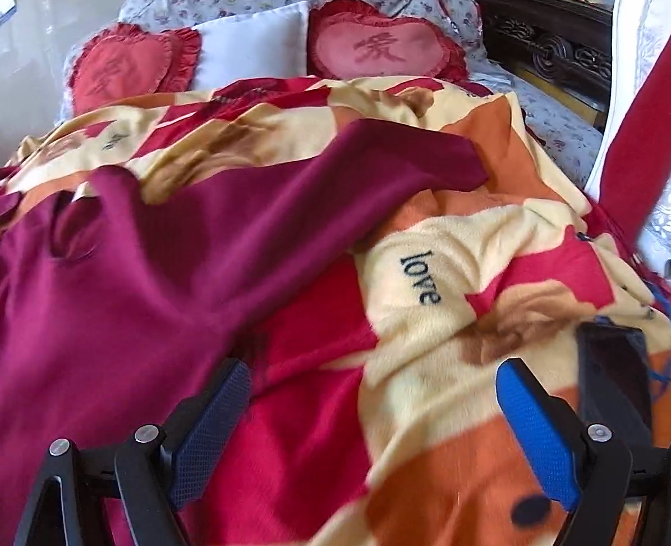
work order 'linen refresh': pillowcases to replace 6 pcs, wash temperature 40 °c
Is the dark phone at 614,374 or the surface at 373,68 the nearer one? -> The dark phone at 614,374.
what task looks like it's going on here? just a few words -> folding a maroon top
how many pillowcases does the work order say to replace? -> the work order says to replace 6 pcs.
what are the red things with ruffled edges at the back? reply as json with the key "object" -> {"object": "pillows"}
Which object has the greater depth, the surface at 245,128 or the surface at 153,335? -> The surface at 245,128.
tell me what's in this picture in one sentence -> a maroon long-sleeved top is spread out on a bed with a colorful patterned blanket, with pillows at the back and two blue-padded gripper fingers in front.
